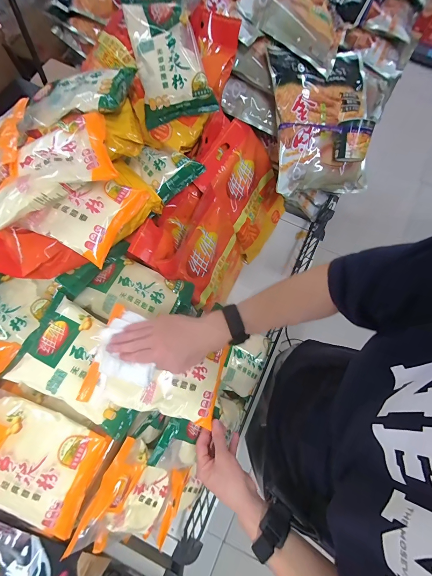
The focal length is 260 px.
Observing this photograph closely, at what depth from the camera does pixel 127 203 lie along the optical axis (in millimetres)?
464

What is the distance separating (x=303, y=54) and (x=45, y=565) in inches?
45.99

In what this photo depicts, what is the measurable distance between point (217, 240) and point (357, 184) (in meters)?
0.441

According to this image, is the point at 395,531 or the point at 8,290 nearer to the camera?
the point at 395,531

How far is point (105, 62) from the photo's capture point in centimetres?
59.3

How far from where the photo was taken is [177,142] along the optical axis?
602 millimetres

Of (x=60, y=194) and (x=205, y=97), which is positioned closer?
(x=60, y=194)

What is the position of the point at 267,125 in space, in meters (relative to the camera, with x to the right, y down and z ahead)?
(0.135, -0.428, 0.699)

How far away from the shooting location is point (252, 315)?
41.5 centimetres

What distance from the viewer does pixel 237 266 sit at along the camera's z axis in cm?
80.3

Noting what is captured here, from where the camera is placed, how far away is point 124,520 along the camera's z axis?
0.467 metres

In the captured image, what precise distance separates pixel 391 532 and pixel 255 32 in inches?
37.73

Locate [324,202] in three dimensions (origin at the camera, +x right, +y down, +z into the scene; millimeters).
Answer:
(339, -268, 828)

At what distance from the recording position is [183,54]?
539 mm

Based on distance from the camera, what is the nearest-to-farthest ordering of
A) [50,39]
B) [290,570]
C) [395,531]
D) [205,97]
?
[395,531], [290,570], [205,97], [50,39]

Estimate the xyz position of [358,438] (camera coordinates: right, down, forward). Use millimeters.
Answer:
(166, 175, 306)

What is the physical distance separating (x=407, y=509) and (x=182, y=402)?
12.62 inches

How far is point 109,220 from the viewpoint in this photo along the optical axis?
1.480ft

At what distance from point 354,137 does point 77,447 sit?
2.794 ft

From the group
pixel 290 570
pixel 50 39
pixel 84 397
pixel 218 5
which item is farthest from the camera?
pixel 50 39

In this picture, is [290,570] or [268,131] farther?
[268,131]

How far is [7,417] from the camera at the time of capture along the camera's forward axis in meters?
0.427

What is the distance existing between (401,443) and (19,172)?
0.607 m
